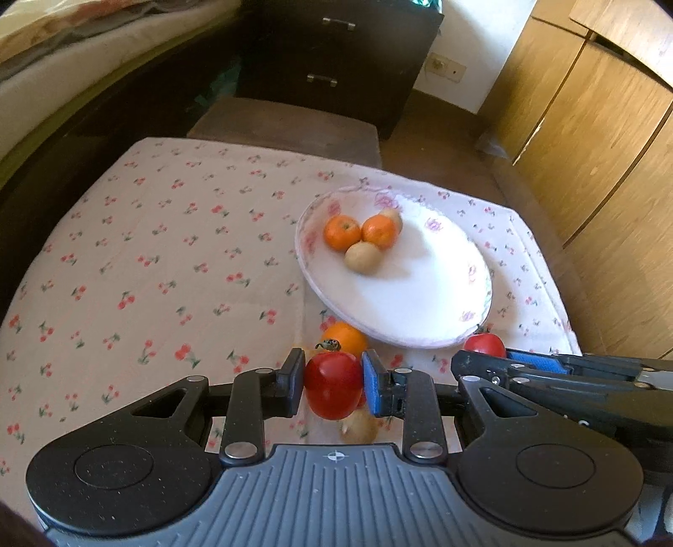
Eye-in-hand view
### When you look at this picture and think about how far things are from the camera, which would you say is nearer, the surface at (490,133) or the surface at (184,204)?
a) the surface at (184,204)
b) the surface at (490,133)
a

### Is the surface at (234,365) more remote from the camera than the surface at (501,169)?
a) Yes
b) No
b

### what is distance of the surface at (184,428) to the camera
a) 2.6 inches
b) 5.3 inches
a

### Say the depth of the surface at (267,479).
a) 8.0 inches
b) 2.0 inches
c) 15.7 inches
d) 4.0 inches
b

### Under 13 inches from the camera, the surface at (173,85)?
a) Yes
b) No
b

### Estimate the real-world distance between the surface at (234,365) and the surface at (173,85).
a) 45.9 inches
b) 9.6 inches
c) 21.0 inches
d) 100.4 inches
c

